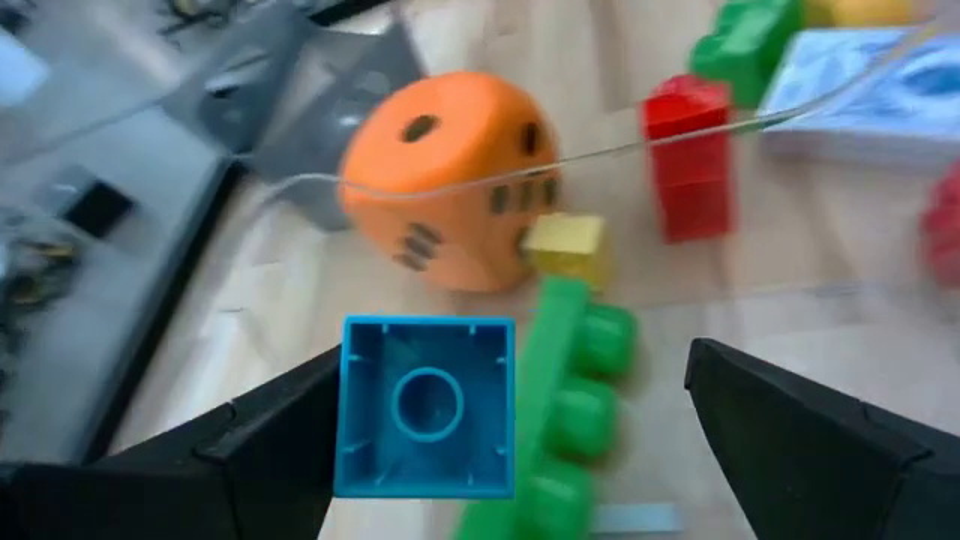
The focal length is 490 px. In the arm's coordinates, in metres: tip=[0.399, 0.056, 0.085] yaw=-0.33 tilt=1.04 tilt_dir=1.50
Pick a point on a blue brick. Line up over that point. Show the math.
Blue brick: at (428, 405)
Going straight down, the gripper lands at: (529, 360)
Offset right in the image ≈ -0.015 m
Offset up in the image ≈ -0.015 m
Image right, in the arm's axes = (cos(yaw), sin(yaw)) = (cos(-0.33), sin(-0.33)) = (0.946, -0.324)
Image up, in the arm's axes = (-sin(yaw), cos(yaw)) = (0.324, 0.946)
Move = offset right * image right + offset up * image up = -0.015 * (0.946, -0.324) + (-0.015) * (0.324, 0.946) = (-0.019, -0.009) m
New position = tip + move = (0.399, 0.056) + (-0.019, -0.009) = (0.380, 0.047) m
Length of the move = sqrt((-0.019)^2 + (-0.009)^2) = 0.021 m
Lined up already (within 0.02 m)? 0.021 >= 0.02, so no
